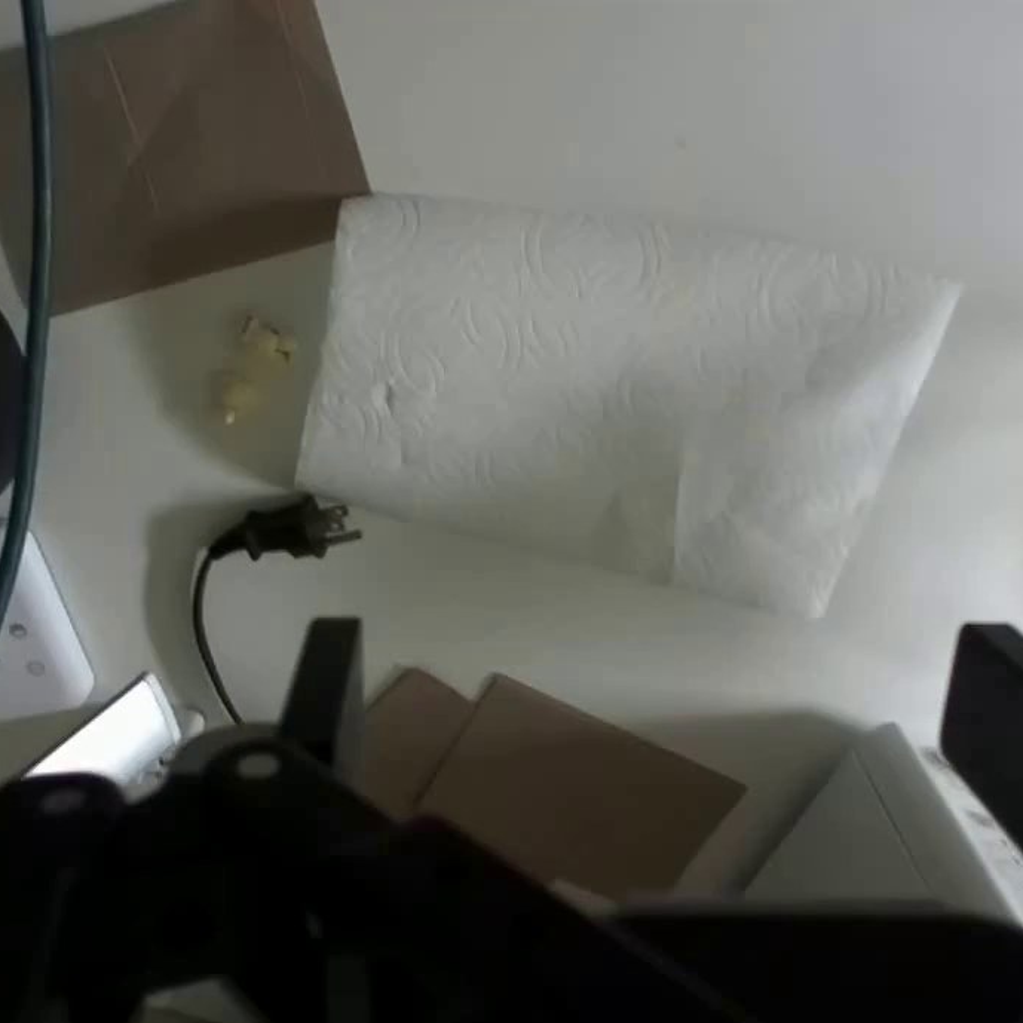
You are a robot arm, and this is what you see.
**Question:** Quick check: width of the paper towel seen at (618, 388), in centimeters?
**Answer:** 16 cm

**Question:** How far is the paper towel seen at (618, 388) from where the picture was taken, in centimeters?
**Answer:** 49 cm

